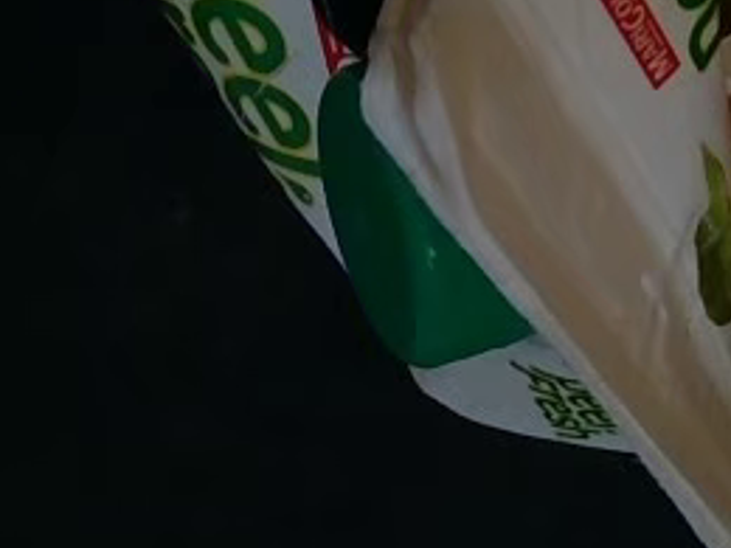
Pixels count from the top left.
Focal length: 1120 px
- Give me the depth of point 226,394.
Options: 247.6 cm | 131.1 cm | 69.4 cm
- 69.4 cm
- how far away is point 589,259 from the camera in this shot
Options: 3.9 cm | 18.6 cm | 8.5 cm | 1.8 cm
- 8.5 cm
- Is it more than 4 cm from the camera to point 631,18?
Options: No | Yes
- Yes
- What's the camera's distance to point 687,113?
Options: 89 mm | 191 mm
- 89 mm
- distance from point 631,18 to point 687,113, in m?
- 0.010 m
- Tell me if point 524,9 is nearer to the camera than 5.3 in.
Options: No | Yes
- Yes
